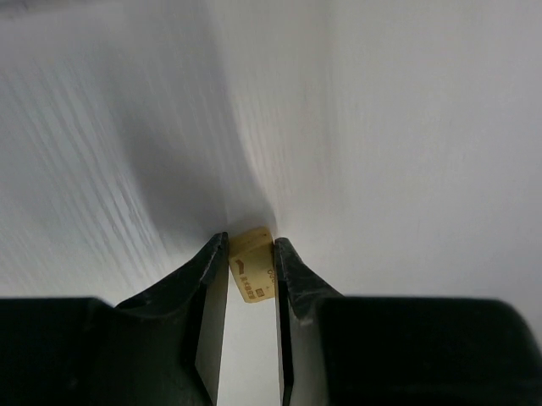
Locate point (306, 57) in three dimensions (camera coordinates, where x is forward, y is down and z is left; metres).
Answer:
(0.119, -0.054, -0.015)

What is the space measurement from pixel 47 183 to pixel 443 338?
129 mm

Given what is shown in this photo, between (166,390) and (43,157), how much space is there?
9.1 cm

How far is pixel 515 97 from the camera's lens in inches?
5.99

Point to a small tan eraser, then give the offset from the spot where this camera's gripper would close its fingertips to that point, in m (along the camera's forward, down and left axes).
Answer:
[252, 268], offset (-0.008, 0.010, 0.000)

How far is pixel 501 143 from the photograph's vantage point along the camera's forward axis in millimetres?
164

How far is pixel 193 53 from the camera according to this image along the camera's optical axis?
0.109 m

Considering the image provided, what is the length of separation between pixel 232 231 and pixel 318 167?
4.7 cm

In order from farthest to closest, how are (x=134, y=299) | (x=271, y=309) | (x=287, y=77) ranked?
1. (x=271, y=309)
2. (x=287, y=77)
3. (x=134, y=299)

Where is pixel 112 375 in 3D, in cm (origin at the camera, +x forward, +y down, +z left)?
(4.5, 2.3, 2.1)

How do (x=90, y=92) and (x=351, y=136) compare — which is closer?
(x=90, y=92)

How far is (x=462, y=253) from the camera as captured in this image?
0.657 ft

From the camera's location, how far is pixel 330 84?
0.413ft

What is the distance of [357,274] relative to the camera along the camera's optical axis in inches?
7.27

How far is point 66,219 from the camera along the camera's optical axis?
125mm

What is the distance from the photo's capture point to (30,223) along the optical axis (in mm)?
123

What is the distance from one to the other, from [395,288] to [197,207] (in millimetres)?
133

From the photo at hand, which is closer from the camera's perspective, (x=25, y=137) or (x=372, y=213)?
(x=25, y=137)
